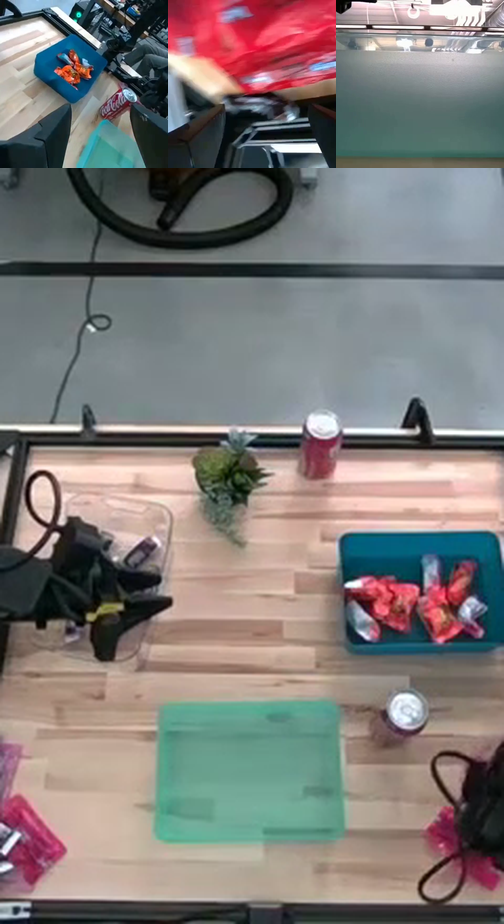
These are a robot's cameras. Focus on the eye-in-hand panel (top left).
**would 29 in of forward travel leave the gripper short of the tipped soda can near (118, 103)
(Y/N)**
N

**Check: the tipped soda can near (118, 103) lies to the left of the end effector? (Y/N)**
N

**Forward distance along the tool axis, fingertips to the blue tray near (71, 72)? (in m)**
0.406 m

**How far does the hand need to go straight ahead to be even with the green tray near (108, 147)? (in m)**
0.265 m

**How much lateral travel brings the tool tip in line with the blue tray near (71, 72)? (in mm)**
70 mm left

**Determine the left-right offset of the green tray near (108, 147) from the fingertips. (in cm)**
5.0 cm right

